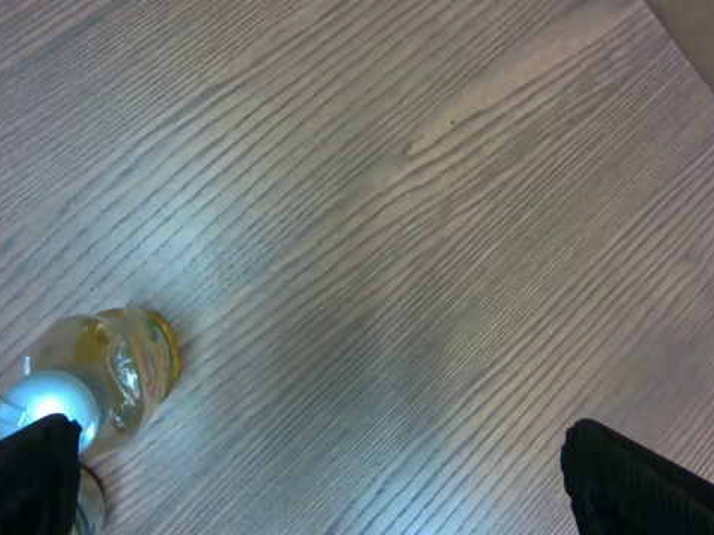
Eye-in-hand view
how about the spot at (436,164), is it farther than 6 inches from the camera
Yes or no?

Yes.

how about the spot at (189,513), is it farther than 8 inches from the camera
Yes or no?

Yes.

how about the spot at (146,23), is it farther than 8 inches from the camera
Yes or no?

Yes.

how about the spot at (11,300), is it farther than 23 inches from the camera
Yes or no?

No.

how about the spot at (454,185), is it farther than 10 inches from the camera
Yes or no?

Yes.

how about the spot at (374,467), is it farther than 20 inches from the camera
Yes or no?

No.

